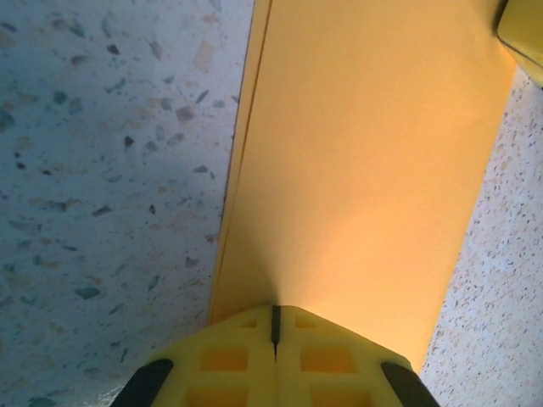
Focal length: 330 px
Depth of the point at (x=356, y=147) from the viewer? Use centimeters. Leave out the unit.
9
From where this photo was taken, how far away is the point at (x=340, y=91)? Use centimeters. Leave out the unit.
8
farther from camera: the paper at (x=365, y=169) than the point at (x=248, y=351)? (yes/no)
yes
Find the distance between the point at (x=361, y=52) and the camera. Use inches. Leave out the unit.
3
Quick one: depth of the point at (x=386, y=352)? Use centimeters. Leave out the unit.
7
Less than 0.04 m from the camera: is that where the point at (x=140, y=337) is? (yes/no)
no
